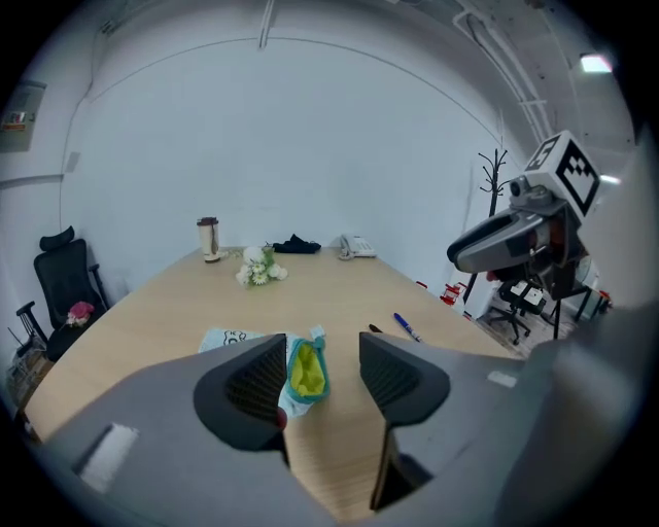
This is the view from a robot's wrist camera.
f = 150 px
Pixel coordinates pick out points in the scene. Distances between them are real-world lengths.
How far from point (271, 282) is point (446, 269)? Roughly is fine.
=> 154 centimeters.
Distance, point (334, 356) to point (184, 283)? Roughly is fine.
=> 52 centimeters.
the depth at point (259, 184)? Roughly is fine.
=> 76 centimeters.
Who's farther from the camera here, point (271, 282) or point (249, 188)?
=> Point (249, 188).
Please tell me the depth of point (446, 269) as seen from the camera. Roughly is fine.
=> 127 centimeters.
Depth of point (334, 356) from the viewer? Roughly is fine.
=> 25 centimeters.
